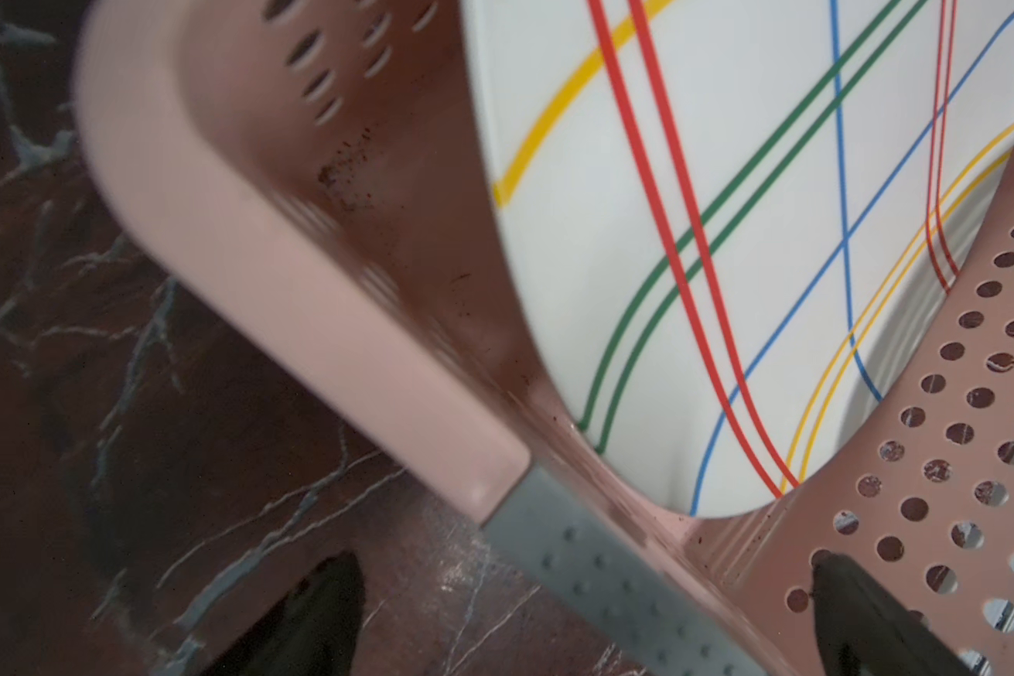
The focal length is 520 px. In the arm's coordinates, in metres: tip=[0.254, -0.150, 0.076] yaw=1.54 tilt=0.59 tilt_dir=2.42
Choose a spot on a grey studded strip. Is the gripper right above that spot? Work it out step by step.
Grey studded strip: at (646, 608)
Where the gripper would land: (584, 577)
Error right in the image ~ 0.000 m
Error up in the image ~ 0.007 m, ignoring height (the point only appears below the landing spot because of the viewpoint)
Image right, in the arm's axes = (cos(yaw), sin(yaw)) = (cos(1.54), sin(1.54)) = (0.031, 1.000)
Image up, in the arm's axes = (-sin(yaw), cos(yaw)) = (-1.000, 0.031)
Move = error right * image right + error up * image up = 0.000 * (0.031, 1.000) + 0.007 * (-1.000, 0.031) = (-0.007, 0.000) m
New position = tip + move = (0.254, -0.150) + (-0.007, 0.000) = (0.247, -0.150) m
Distance to move = sqrt((-0.007)**2 + 0.000**2) = 0.007 m
Lined up (within 0.02 m)? 0.007 < 0.02, so yes
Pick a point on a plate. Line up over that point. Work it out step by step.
Plate: at (727, 142)
Where the gripper would land: (584, 577)
Error right in the image ~ 0.027 m
Error up in the image ~ 0.075 m
Image right, in the arm's axes = (cos(yaw), sin(yaw)) = (cos(1.54), sin(1.54)) = (0.031, 1.000)
Image up, in the arm's axes = (-sin(yaw), cos(yaw)) = (-1.000, 0.031)
Move = error right * image right + error up * image up = 0.027 * (0.031, 1.000) + 0.075 * (-1.000, 0.031) = (-0.074, 0.029) m
New position = tip + move = (0.254, -0.150) + (-0.074, 0.029) = (0.180, -0.121) m
Distance to move = sqrt((-0.074)**2 + 0.029**2) = 0.079 m
Lined up before the move (within 0.02 m)? 0.079 >= 0.02, so no
